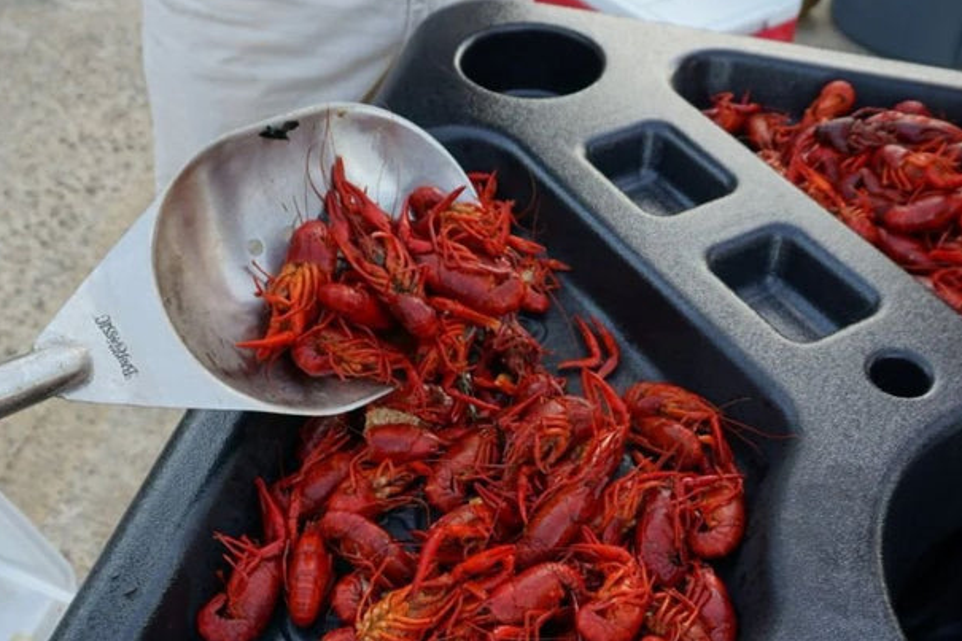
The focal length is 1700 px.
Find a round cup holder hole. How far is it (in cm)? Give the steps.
Pixel: (531, 61)
Opposite edges: (460, 59), (605, 64)
Size in pixels = sqrt((605 - 460)^2 + (64 - 59)^2) = 145 px
Actual size: about 10.5 cm
Distance from the camera = focal length * actual size / size in pixels = 1700 * 10.5 / 145 = 123.1 cm
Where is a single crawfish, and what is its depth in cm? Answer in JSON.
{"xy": [248, 581], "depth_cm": 90.4}
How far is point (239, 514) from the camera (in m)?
0.95
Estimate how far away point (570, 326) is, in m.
1.07
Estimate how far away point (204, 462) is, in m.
0.93
